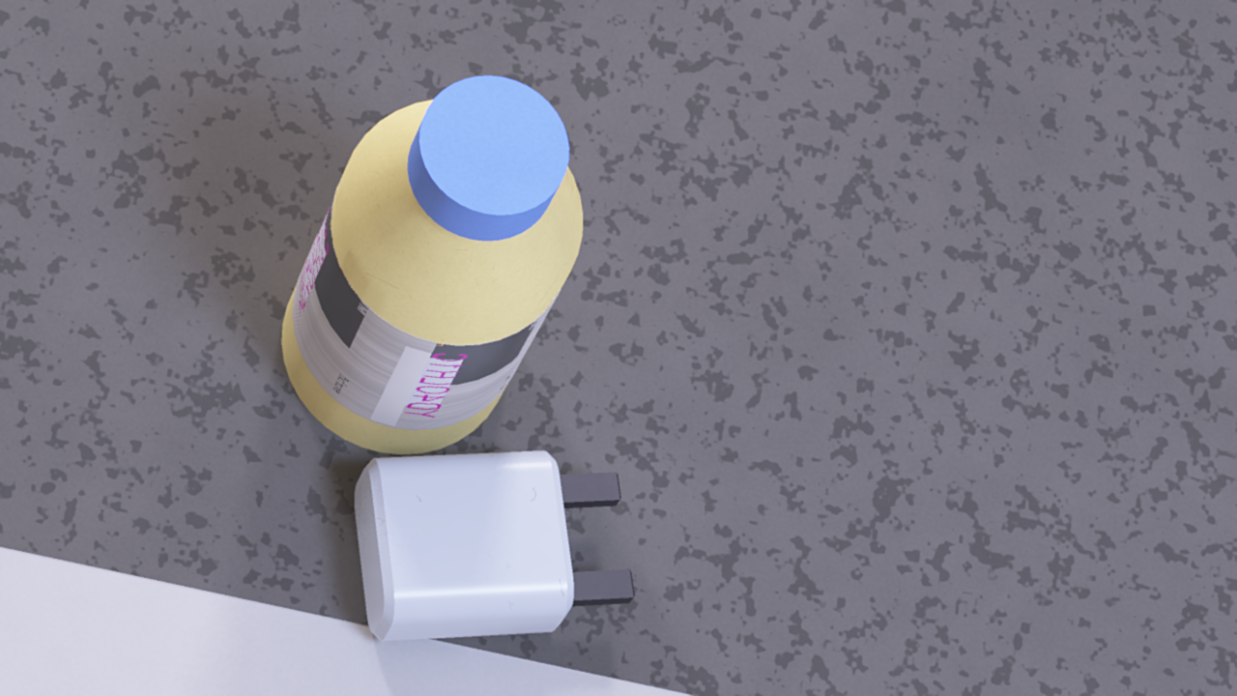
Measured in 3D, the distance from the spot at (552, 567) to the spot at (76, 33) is 16.2 cm.
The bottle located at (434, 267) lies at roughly 93.2 cm from the camera.
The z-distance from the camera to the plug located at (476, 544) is 97.8 cm.
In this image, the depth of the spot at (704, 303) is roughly 103.7 cm.
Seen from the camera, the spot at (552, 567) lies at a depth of 98.0 cm.
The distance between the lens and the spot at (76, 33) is 102.7 cm.
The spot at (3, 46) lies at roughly 102.1 cm from the camera.
